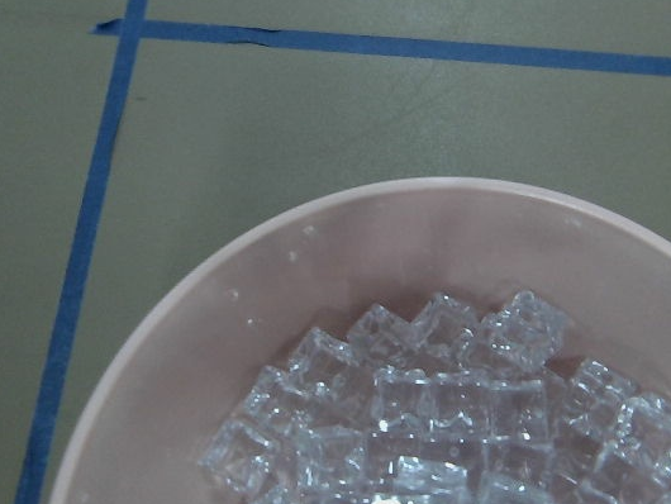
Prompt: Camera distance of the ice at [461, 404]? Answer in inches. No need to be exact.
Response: I'd estimate 8 in.

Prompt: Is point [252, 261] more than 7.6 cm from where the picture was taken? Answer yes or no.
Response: Yes

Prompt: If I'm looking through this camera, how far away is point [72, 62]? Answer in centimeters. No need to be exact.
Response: Somewhere near 29 cm.

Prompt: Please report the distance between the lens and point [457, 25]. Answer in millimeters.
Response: Its depth is about 288 mm.

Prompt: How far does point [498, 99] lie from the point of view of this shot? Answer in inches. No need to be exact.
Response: It's about 11 in away.

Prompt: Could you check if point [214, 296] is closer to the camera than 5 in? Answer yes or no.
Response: No

